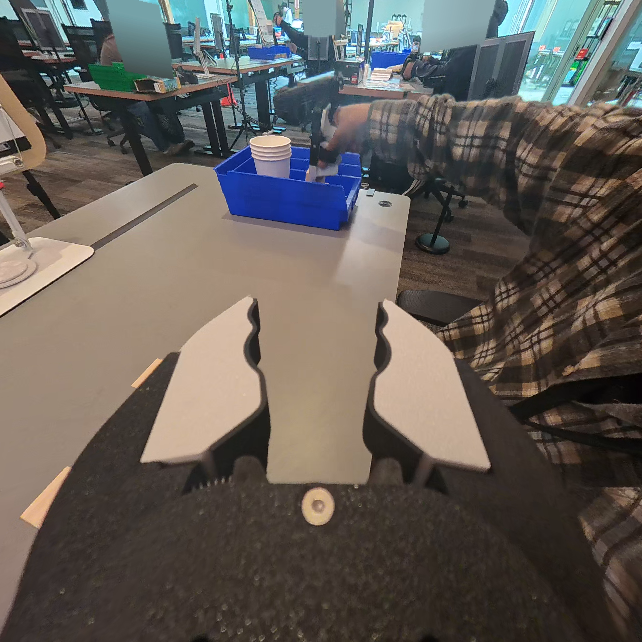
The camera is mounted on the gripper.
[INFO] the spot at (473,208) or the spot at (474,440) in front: the spot at (474,440)
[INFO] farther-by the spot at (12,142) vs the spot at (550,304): 9.4 cm
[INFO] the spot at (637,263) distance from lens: 24.1 cm
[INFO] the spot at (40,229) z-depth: 57.1 cm
